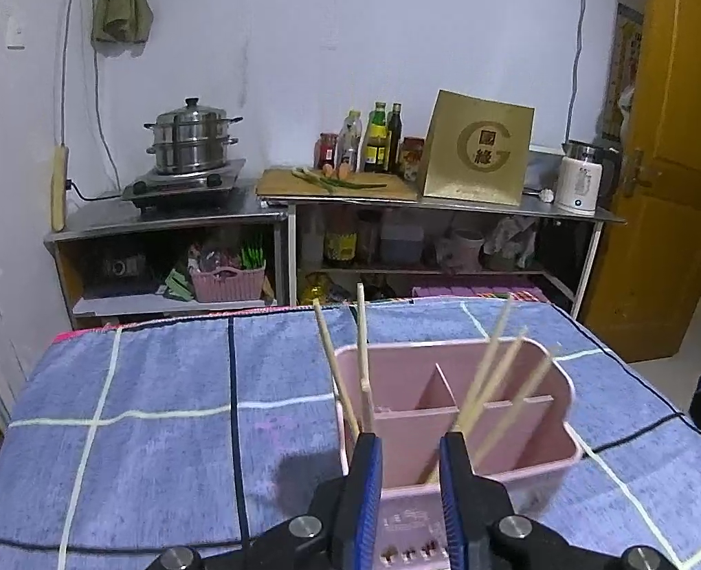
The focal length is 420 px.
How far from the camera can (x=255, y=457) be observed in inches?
13.57

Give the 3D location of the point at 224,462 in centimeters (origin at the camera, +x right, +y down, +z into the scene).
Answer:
(-11.5, 15.1, 33.7)

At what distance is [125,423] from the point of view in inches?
14.53

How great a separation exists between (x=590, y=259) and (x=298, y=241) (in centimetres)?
101.7

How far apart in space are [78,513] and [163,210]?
3.173 feet

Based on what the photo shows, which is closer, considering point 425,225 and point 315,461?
point 315,461

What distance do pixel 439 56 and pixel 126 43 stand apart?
3.836ft

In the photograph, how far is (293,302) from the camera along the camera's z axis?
1.263 metres

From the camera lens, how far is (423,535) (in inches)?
8.78

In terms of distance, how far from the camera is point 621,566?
5.2 centimetres

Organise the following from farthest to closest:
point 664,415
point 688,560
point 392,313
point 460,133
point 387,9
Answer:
point 387,9 > point 460,133 > point 392,313 > point 664,415 > point 688,560

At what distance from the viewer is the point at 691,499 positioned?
26.6cm

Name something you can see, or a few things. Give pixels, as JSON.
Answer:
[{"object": "pink plastic caddy", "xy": [546, 461]}]

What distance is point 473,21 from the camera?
1.337m

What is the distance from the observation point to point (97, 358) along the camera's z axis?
0.456 meters

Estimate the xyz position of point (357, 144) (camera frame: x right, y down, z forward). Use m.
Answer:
(0.015, -0.512, 1.479)

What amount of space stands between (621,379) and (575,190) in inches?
36.93

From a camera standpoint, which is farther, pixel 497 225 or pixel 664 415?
pixel 497 225
